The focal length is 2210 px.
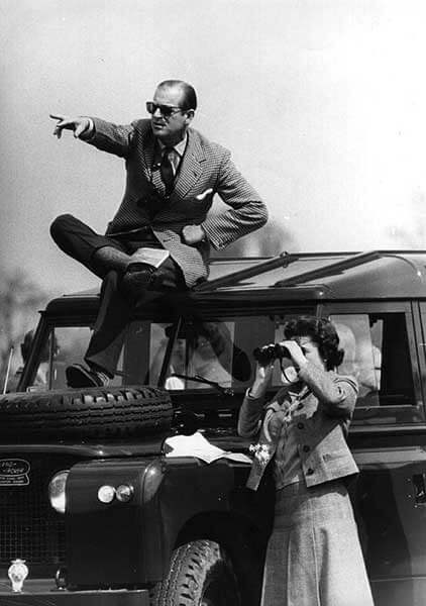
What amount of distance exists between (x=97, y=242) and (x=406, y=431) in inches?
81.4

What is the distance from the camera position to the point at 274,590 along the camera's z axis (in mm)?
10526

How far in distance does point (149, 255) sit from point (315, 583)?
8.21 feet

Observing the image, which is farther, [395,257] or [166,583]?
[395,257]

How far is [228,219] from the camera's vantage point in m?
12.6

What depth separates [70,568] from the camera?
33.3 feet

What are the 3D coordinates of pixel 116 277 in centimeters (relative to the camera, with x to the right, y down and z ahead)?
(-53, -14, 1205)

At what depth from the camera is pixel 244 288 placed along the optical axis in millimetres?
12316

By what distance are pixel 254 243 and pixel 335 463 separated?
6038mm

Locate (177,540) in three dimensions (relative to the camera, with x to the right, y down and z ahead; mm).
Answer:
(-168, 1118, 10389)

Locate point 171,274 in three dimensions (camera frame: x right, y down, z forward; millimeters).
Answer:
(-231, -159, 12202)

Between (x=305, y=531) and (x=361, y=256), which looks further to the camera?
(x=361, y=256)

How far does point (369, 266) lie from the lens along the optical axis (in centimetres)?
1235

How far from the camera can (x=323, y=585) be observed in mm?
10326

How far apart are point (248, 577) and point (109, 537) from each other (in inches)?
46.3

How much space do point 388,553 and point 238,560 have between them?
762 mm

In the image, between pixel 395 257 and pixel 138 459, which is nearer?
pixel 138 459

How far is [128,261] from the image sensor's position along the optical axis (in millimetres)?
12008

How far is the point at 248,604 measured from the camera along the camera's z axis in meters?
11.0

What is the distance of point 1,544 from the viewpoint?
10760 millimetres

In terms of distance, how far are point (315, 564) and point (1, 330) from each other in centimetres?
728
